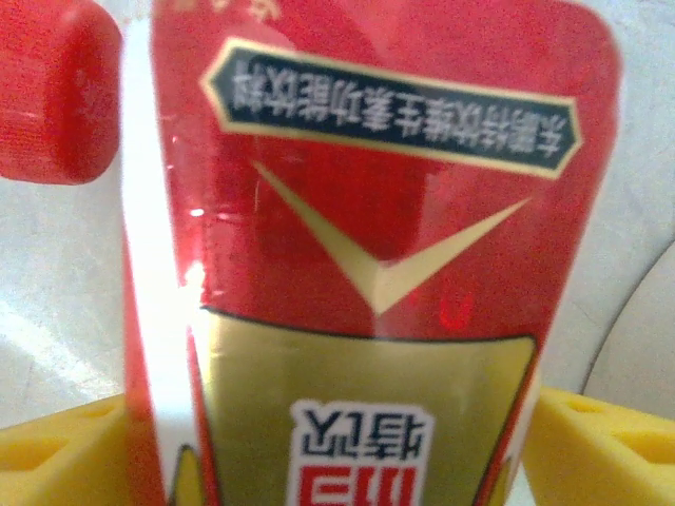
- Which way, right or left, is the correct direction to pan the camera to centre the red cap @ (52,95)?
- Left.
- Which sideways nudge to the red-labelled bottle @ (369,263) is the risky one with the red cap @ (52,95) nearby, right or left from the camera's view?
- Left.
